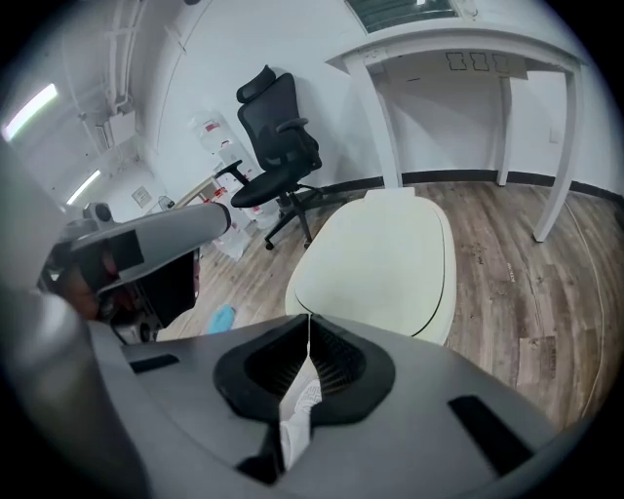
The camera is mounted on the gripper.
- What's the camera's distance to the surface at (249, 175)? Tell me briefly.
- Depth: 3.9 ft.
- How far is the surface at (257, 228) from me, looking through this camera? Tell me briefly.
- About 4.7 ft from the camera.
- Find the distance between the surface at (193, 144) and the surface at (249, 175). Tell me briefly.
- Straight line: 4.3 ft.
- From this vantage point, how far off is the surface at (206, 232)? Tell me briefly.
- Looks like 0.3 ft.
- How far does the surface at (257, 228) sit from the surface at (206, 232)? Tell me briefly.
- approx 4.8 ft
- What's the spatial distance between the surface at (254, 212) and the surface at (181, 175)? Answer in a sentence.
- I get 8.2 ft.
